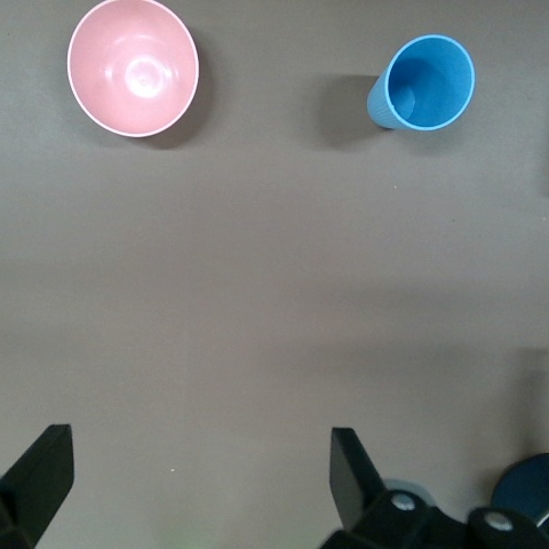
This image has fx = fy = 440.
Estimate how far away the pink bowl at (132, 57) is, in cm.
46.4
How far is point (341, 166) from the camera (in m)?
0.527
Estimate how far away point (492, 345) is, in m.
0.573
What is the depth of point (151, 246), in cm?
54.9
